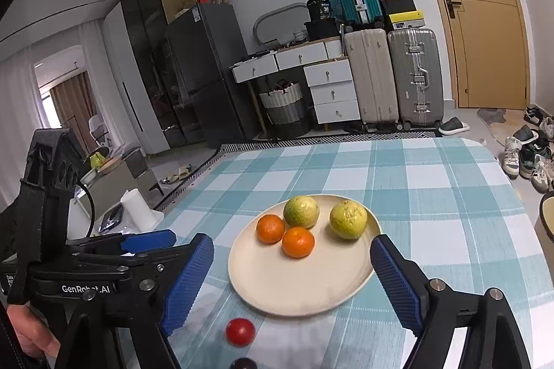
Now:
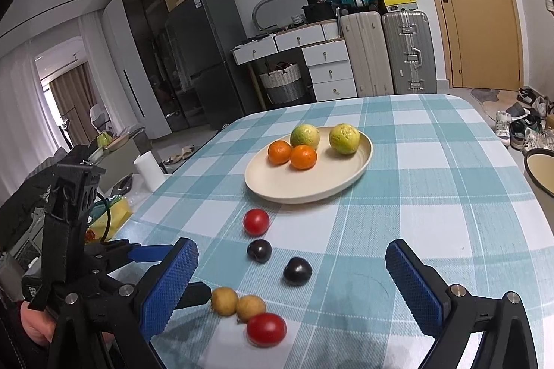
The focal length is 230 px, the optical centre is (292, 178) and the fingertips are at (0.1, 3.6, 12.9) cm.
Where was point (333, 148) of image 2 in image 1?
[334, 231]
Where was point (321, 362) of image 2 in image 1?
out of view
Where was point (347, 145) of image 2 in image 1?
[350, 231]
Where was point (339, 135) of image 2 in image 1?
[342, 219]
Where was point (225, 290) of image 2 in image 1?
out of view
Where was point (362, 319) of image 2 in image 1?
out of view
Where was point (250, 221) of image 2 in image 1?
[234, 331]
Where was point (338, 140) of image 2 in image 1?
[340, 225]
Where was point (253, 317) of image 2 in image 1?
out of view
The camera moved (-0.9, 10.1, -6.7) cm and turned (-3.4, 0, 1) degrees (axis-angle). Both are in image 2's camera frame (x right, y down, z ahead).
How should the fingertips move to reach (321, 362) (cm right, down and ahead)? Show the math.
Match in image 1: out of view, so can't triangulate
Depth ≈ 13.7 cm
Right of the camera ≈ 2.3 cm
Down from the camera ≈ 14.5 cm
Offset = (right, down, depth) - fingertips = (2.3, 14.5, 13.7) - (0.1, 3.6, 12.9) = (2.2, 10.9, 0.8) cm
Between the fingers? no
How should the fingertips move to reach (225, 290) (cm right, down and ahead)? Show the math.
Match in image 1: out of view, so can't triangulate
Depth ≈ 19.4 cm
Right of the camera ≈ -6.4 cm
Down from the camera ≈ 10.7 cm
Offset = (right, down, depth) - fingertips = (-6.4, 10.7, 19.4) - (0.1, 3.6, 12.9) = (-6.5, 7.1, 6.5) cm
Between the fingers? no
